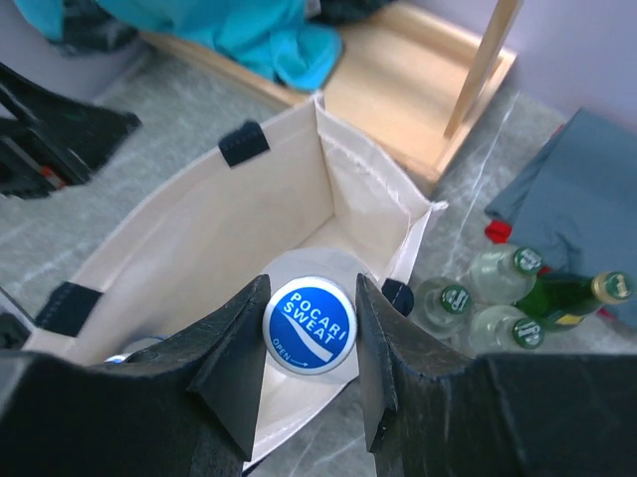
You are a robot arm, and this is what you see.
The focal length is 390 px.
Measured from the camera, the canvas bag at (x=199, y=229) is 0.367 metres away.
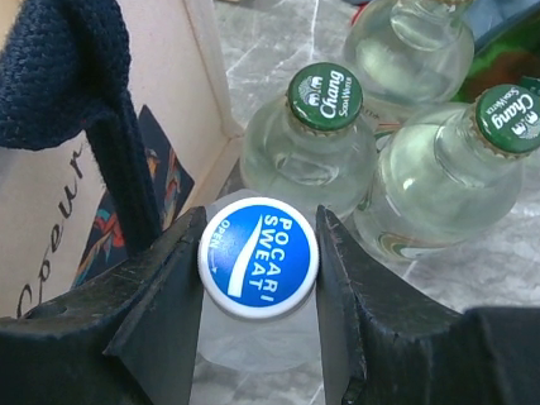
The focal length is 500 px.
Measured from the camera, the Pocari Sweat bottle at (x=258, y=255) is 0.124 metres away.
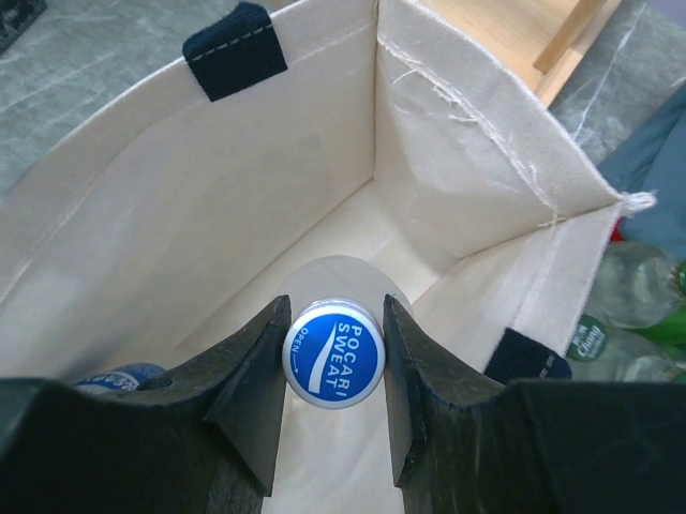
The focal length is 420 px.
Measured from the camera, the tall beige canvas bag at (x=268, y=182) is 0.301 metres away.
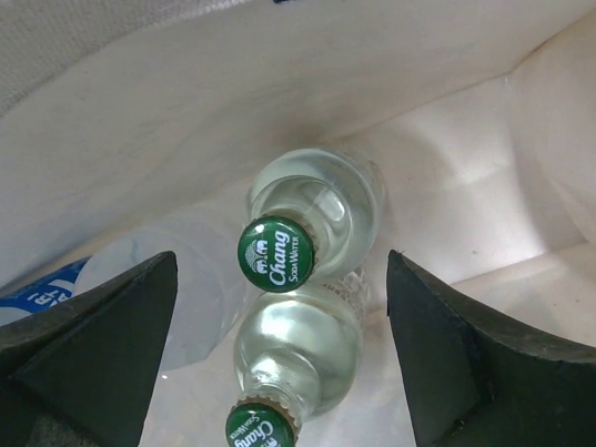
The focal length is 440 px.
Measured from the camera, point (x=367, y=188) is 0.199 metres away.
